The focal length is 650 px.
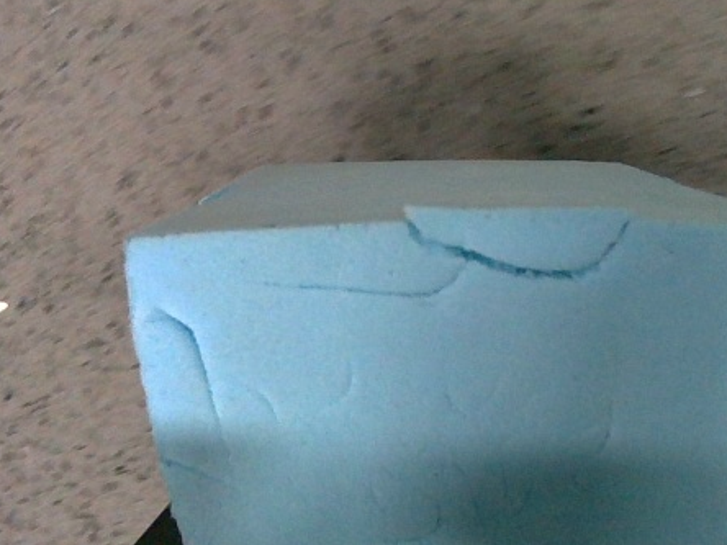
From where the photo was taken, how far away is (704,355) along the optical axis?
0.177 ft

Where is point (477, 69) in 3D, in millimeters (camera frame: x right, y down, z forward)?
(25, -44, 139)

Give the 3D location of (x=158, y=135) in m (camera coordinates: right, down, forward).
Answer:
(-0.048, -0.032, 0.151)

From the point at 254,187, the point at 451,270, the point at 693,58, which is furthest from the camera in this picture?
the point at 693,58

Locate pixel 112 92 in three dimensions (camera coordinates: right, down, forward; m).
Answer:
(-0.058, -0.042, 0.151)

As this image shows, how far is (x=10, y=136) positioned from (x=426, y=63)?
0.10 m

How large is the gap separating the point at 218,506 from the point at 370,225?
30 mm

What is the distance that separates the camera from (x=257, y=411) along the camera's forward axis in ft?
0.19

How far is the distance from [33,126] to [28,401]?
0.226 feet

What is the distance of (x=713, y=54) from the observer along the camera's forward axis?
0.13m

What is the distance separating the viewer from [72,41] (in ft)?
0.49

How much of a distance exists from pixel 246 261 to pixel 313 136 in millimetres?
97

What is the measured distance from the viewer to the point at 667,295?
0.05 m

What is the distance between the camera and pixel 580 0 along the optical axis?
13.4cm

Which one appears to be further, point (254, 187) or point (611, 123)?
point (611, 123)

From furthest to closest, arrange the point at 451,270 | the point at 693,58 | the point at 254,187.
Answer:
the point at 693,58 → the point at 254,187 → the point at 451,270

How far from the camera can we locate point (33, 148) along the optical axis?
156 mm

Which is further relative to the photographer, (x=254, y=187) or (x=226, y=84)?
(x=226, y=84)

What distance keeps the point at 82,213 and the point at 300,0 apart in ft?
0.23

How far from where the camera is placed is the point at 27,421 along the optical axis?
6.64 inches

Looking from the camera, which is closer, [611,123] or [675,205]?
[675,205]

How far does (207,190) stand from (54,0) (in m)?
0.06

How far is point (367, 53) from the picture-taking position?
5.59 inches
